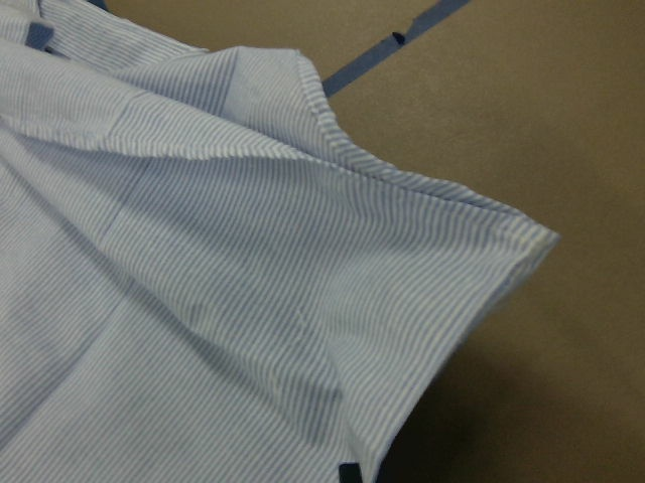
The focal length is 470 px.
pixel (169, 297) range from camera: 19.0 cm
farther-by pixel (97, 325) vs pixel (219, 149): 3.2 cm
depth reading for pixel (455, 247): 14.7 cm
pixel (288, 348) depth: 17.4 cm
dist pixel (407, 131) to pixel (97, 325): 16.7 cm
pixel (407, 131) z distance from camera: 21.0 cm
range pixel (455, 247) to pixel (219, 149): 9.6 cm
